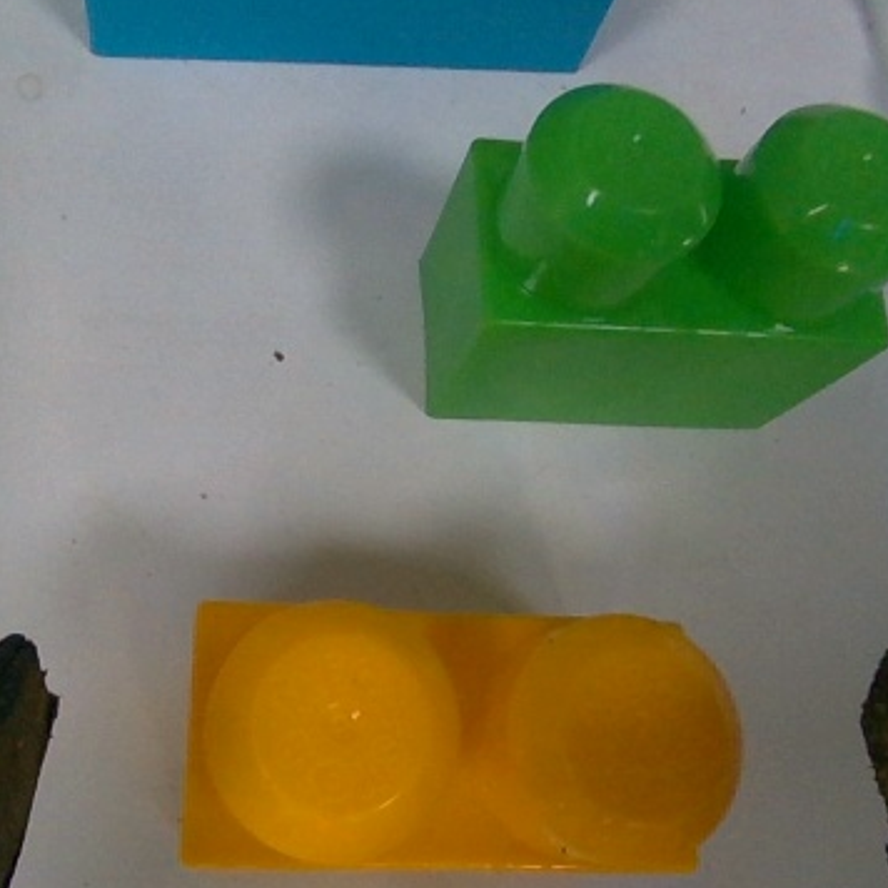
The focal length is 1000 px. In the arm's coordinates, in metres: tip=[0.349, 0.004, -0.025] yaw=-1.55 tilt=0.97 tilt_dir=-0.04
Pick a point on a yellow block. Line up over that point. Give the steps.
Yellow block: pixel (365, 739)
Where the gripper would land: (453, 677)
Gap right in the image ≈ -0.009 m
Gap up in the image ≈ -0.007 m
Image right, in the arm's axes = (cos(yaw), sin(yaw)) = (cos(-1.55), sin(-1.55)) = (0.021, -1.000)
Image up, in the arm's axes = (-sin(yaw), cos(yaw)) = (1.000, 0.021)
Move = gap right × image right + gap up × image up = -0.009 × (0.021, -1.000) + (-0.007) × (1.000, 0.021) = (-0.007, 0.009) m
Goal = tip + move = (0.349, 0.004) + (-0.007, 0.009) = (0.342, 0.013) m
Length of the move = √((-0.007)² + 0.009²) = 0.011 m
Lined up before the move (within 0.02 m)? 0.011 < 0.02, so yes
